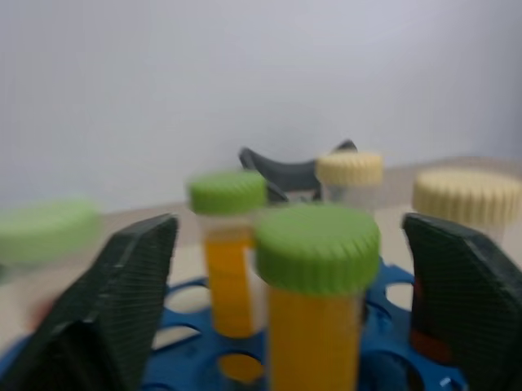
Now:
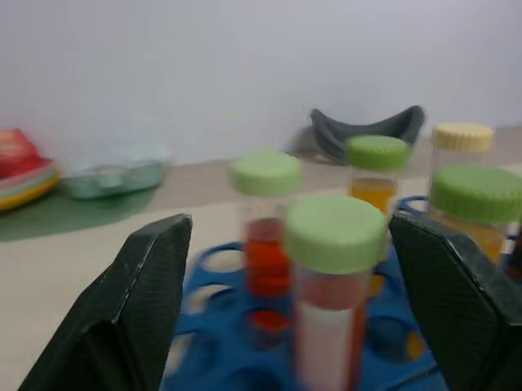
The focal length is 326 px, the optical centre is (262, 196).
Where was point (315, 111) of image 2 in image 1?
[245, 150]
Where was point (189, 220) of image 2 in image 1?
on the gripper
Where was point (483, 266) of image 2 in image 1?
on the gripper
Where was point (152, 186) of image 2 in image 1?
hidden
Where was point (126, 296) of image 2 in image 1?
on the gripper
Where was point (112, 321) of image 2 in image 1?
on the gripper
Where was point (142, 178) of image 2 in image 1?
hidden
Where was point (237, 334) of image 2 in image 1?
moved
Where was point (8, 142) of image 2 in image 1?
out of view
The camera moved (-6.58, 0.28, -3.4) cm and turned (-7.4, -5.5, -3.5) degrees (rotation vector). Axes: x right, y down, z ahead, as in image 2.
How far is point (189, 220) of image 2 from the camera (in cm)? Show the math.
Match in image 1: it moves with the camera, so can't triangulate
Estimated depth ≈ 10.3 cm
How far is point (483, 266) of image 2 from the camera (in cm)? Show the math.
Match in image 1: it moves with the camera, so can't triangulate
Estimated depth ≈ 6.4 cm
